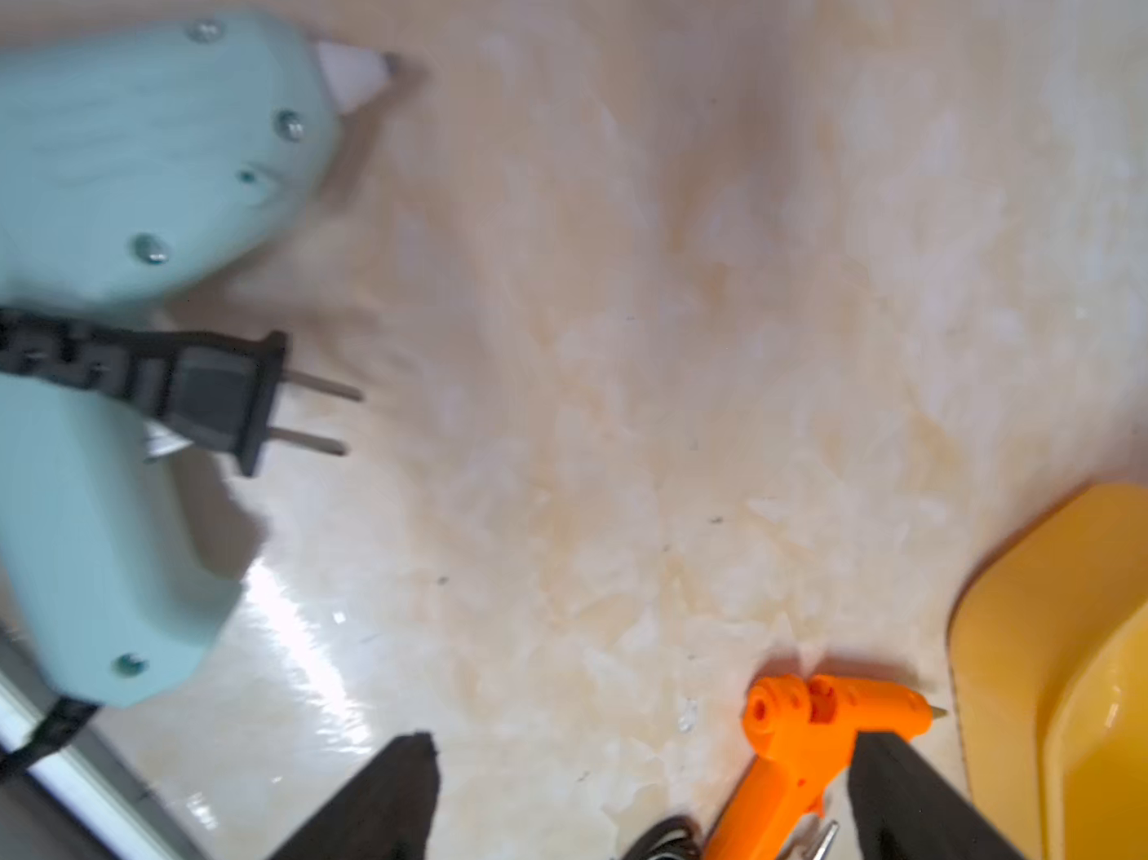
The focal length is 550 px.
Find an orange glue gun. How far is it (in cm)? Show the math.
Location: (804, 719)
Edge pixels: (703, 856), (865, 680)
Size in pixels = √((865 - 703)² + (856 - 680)²) = 239 px
Physical size ≈ 10.5 cm
Distance from the camera = focal length × physical size / size in pixels = 550 × 10.5 / 239 = 24.2 cm
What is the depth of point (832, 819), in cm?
29.8
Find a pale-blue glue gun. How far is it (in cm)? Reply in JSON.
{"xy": [69, 176], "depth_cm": 9.5}
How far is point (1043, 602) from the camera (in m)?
0.246
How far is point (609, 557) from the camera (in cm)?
19.2
